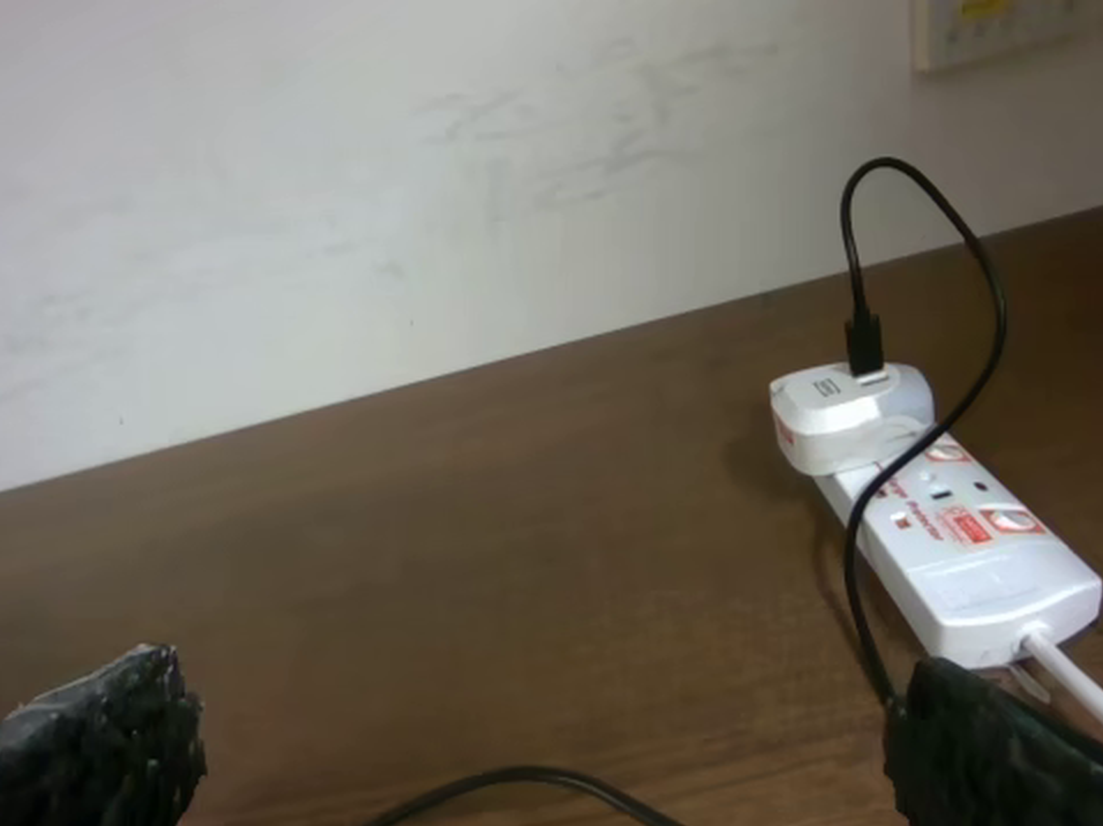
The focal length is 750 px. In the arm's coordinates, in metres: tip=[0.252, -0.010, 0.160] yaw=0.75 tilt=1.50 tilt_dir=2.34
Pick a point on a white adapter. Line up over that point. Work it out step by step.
White adapter: at (850, 423)
Spot straight below the gripper: below the image
Error right in the image ~ 0.110 m
Error up in the image ~ 0.234 m
Image right, in the arm's axes = (cos(yaw), sin(yaw)) = (cos(0.75), sin(0.75)) = (0.732, 0.682)
Image up, in the arm's axes = (-sin(yaw), cos(yaw)) = (-0.682, 0.732)
Move = error right * image right + error up * image up = 0.110 * (0.732, 0.682) + 0.234 * (-0.682, 0.732) = (-0.079, 0.246) m
Goal = tip + move = (0.252, -0.010) + (-0.079, 0.246) = (0.173, 0.236) m
Length of the move = sqrt((-0.079)**2 + 0.246**2) = 0.258 m
Lined up to begin with (within 0.02 m)? 0.258 >= 0.02, so no
